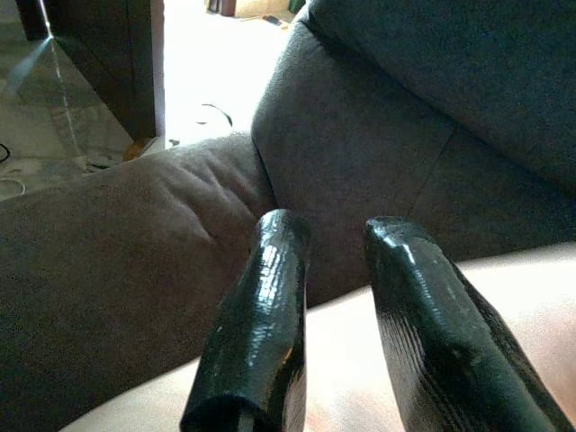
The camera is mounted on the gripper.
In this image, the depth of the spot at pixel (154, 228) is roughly 0.411 metres.
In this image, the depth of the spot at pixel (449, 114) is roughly 0.370 metres.
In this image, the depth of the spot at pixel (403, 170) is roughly 0.397 metres.
